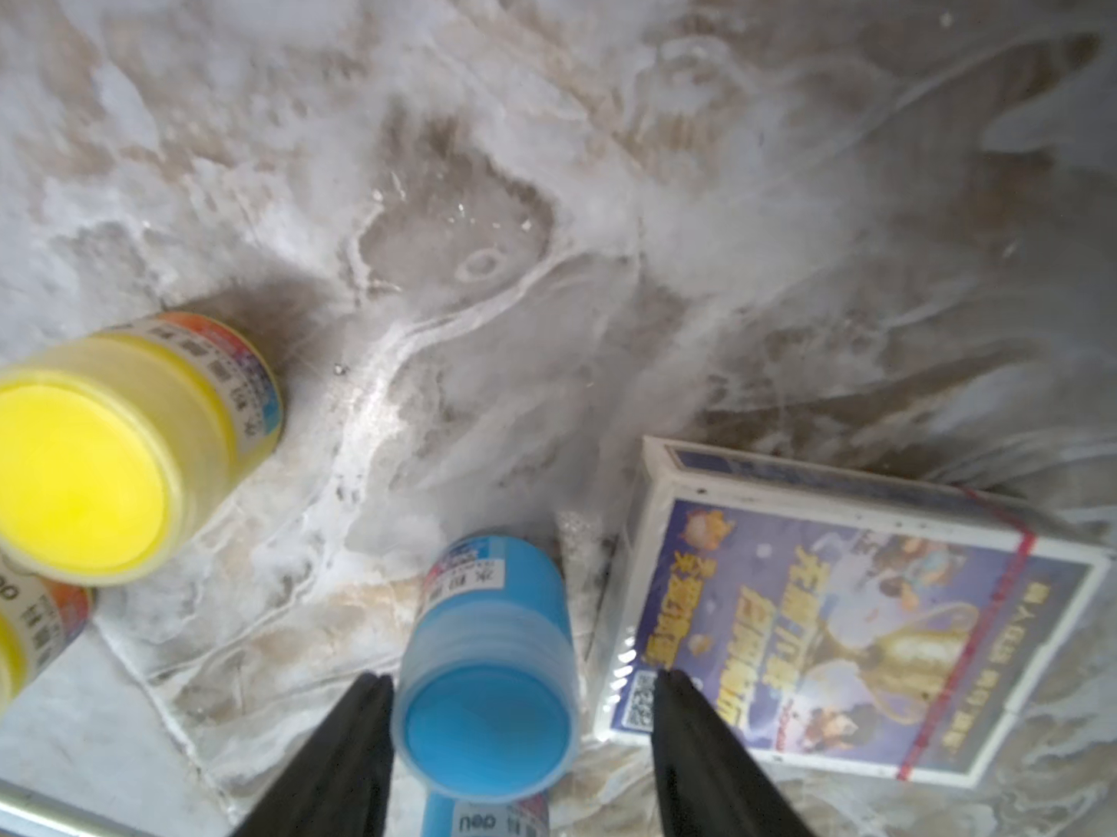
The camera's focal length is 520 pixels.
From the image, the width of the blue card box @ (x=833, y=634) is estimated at 0.062 m.
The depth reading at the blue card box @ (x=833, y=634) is 0.102 m.
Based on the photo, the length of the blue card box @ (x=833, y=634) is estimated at 0.090 m.
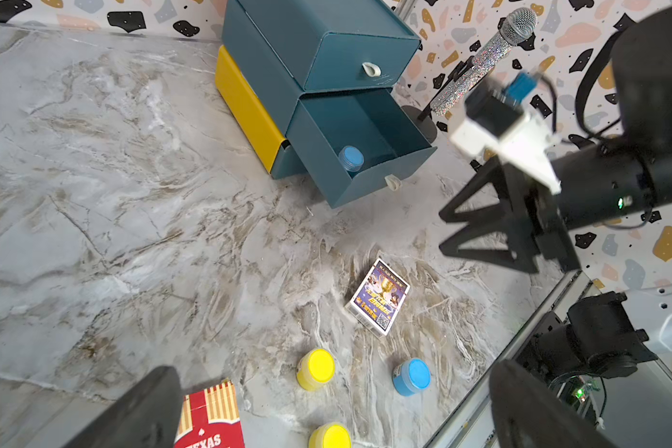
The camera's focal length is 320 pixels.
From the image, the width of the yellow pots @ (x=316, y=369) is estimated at 0.044 m.
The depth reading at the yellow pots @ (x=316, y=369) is 0.328 m.
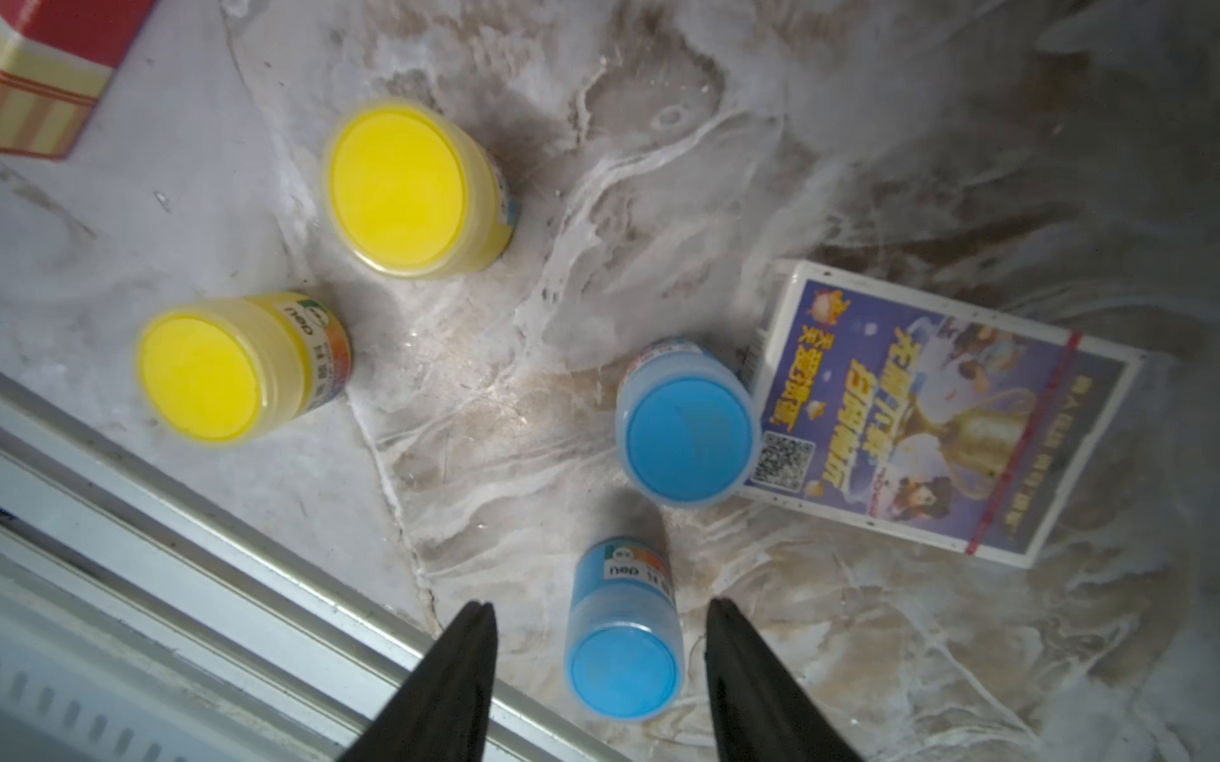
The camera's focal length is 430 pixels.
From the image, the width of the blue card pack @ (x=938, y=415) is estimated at 0.060 m.
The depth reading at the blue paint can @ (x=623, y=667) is 0.116 m.
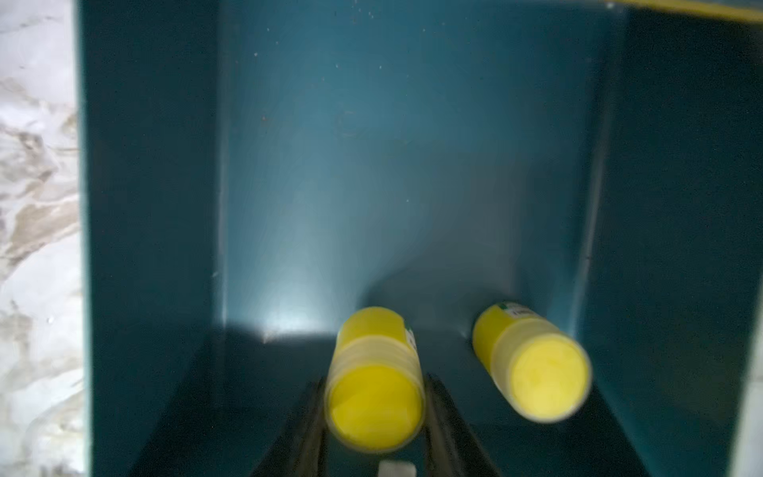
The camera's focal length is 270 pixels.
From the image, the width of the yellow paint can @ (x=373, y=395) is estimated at 0.029 m.
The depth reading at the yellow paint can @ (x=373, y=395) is 0.078 m.
